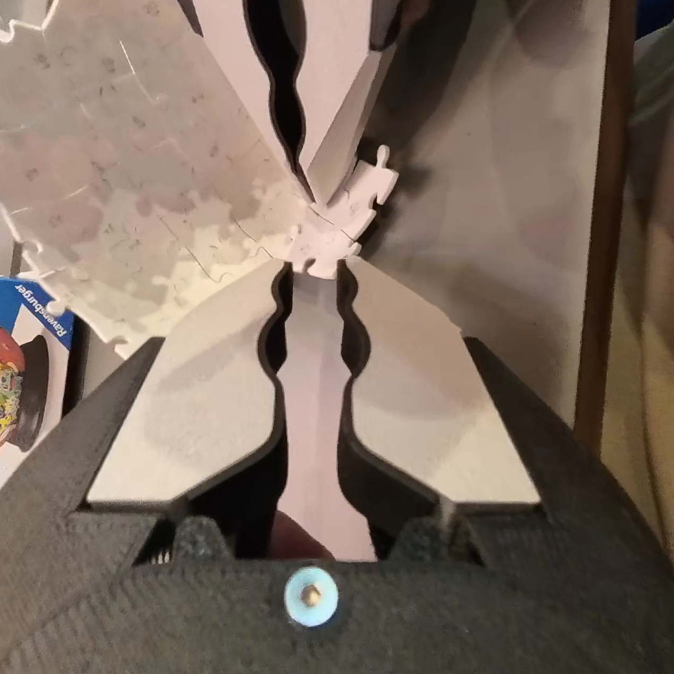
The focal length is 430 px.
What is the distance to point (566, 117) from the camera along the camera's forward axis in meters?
0.112

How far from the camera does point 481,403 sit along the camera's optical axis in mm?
81

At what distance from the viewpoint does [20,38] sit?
120mm

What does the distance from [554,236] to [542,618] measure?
0.092 metres

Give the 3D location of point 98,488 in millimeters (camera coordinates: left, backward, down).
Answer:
(36, -65, 22)

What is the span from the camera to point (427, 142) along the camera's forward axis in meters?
0.138

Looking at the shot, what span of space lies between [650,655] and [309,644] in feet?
0.124

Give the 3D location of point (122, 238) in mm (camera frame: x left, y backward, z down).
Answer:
(83, -158, -39)

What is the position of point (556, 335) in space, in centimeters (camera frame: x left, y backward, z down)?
(-5.6, -11.4, -0.1)

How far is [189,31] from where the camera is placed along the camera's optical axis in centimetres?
14.3

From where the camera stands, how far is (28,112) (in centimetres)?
12.9

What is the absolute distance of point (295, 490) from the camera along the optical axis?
173mm

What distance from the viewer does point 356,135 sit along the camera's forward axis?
0.130 m

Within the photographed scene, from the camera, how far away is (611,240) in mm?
116
